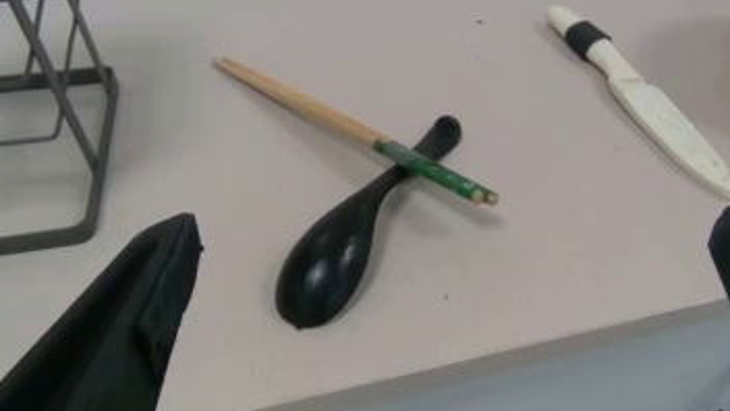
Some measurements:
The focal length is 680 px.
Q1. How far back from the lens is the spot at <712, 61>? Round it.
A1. 46cm

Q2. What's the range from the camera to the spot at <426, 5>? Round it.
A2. 53cm

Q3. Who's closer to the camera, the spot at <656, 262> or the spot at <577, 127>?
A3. the spot at <656, 262>

